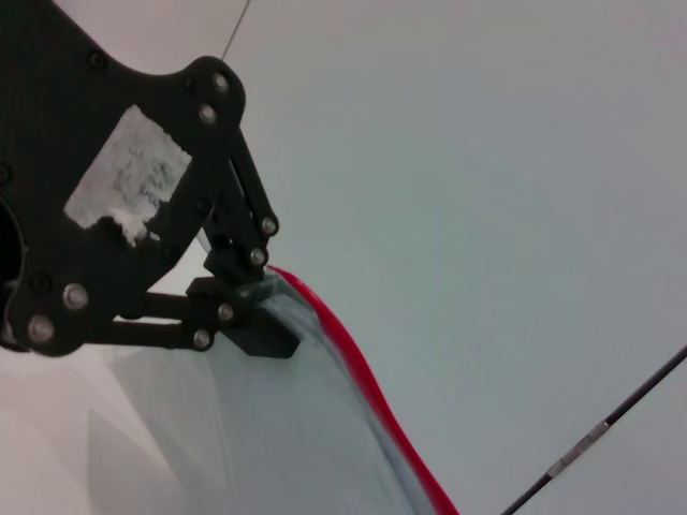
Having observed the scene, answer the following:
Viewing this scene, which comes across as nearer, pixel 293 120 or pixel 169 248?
pixel 169 248

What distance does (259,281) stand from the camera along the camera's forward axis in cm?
14.4

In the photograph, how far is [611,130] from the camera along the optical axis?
30.6 centimetres

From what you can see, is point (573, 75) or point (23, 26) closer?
point (23, 26)

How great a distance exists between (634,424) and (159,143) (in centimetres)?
26.6

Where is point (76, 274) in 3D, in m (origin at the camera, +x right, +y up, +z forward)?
(-0.048, -0.003, 0.116)

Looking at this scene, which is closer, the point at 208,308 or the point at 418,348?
the point at 208,308

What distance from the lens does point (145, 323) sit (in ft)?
0.418

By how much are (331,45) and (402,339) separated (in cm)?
18.2

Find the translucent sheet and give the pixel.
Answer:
(268, 429)

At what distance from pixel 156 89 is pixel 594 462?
0.277m

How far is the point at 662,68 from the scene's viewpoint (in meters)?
0.293

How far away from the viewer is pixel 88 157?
11.8cm

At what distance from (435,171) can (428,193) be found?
1.3 centimetres

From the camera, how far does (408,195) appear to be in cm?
36.5

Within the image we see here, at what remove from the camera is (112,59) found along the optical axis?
0.122m

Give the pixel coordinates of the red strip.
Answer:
[377, 407]

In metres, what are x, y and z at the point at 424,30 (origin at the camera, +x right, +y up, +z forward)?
(0.040, 0.125, 0.358)

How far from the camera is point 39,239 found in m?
0.112
